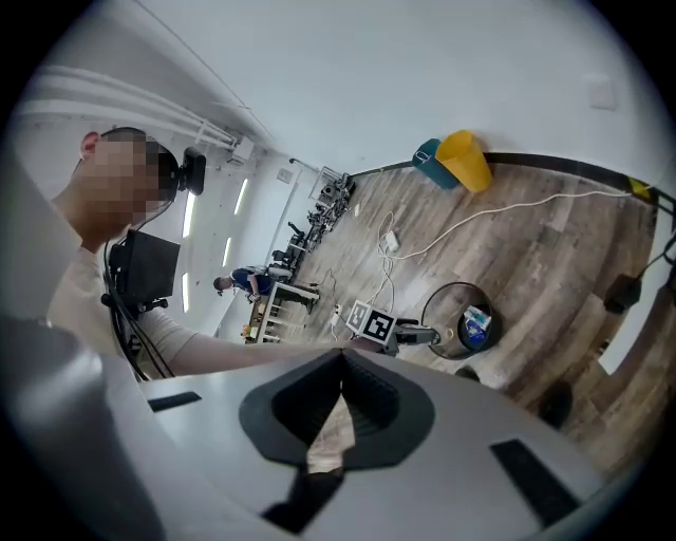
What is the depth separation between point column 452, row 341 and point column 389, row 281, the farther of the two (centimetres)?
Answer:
62 centimeters
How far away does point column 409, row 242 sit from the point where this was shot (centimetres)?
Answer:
118 centimeters
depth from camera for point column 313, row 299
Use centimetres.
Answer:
296 centimeters
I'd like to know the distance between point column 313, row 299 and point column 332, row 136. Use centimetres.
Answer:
267 centimeters
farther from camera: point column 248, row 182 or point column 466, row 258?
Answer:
point column 248, row 182
